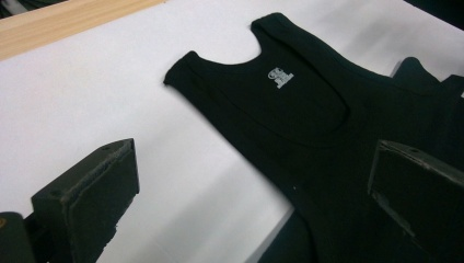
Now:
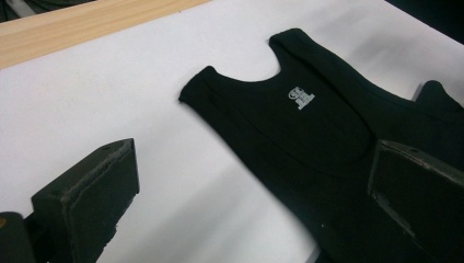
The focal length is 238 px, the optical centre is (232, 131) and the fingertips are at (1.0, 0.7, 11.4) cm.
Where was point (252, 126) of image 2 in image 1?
[233, 105]
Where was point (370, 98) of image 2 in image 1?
[347, 75]
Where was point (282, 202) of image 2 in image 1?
[262, 172]
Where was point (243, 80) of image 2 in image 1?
[225, 63]
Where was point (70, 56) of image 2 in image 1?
[62, 47]
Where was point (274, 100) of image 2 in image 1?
[254, 80]
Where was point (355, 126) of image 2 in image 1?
[331, 101]
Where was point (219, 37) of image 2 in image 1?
[202, 24]
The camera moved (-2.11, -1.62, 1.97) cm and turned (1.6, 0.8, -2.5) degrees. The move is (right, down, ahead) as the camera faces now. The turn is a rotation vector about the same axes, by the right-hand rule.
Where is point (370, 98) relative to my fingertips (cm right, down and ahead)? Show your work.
In image 1: (347, 75)
Lens distortion: small
Without the rotation = (347, 75) rotated by (-1.6, -0.8, 2.5) degrees = (344, 87)
Shift in x = 344 - 370 = -26 px
Pixels from centre = 344 - 232 = 112 px
Depth = (focal length · move right - pixels from centre · move ahead) / shift = (238 · (-2.11) - 112 · 1.97) / (-26) = (-502.18 - 220.64) / (-26) = -722.82 / (-26) = 27.8 cm
Right of the camera ≈ 16.3 cm
Down from the camera ≈ -4.0 cm
Offset = (right, down, depth) - fingertips = (16.3, -4.0, 27.8) - (1.0, 0.7, 11.4) = (15.3, -4.7, 16.4) cm
Between the fingers? no
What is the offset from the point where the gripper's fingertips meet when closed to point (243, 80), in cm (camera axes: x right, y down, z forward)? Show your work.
In image 1: (225, 63)
Lens distortion: small
Without the rotation = (225, 63) rotated by (-1.6, -0.8, 2.5) degrees = (225, 70)
Shift in x = 225 - 243 = -18 px
Pixels from centre = 225 - 232 = -7 px
Depth = (focal length · move right - pixels from centre · move ahead) / shift = (238 · (-2.11) - (-7) · 1.97) / (-18) = (-502.18 - (-13.79)) / (-18) = -488.39 / (-18) = 27.1 cm
Right of the camera = (x - centre x) · depth / focal length = (243 - 232) · 27.1 / 238 = 1.3 cm
Down from the camera = (y - centre y) · depth / focal length = (80 - 131) · 27.1 / 238 = -5.8 cm
Offset = (right, down, depth) - fingertips = (1.3, -5.8, 27.1) - (1.0, 0.7, 11.4) = (0.3, -6.5, 15.7) cm
Between the fingers? no
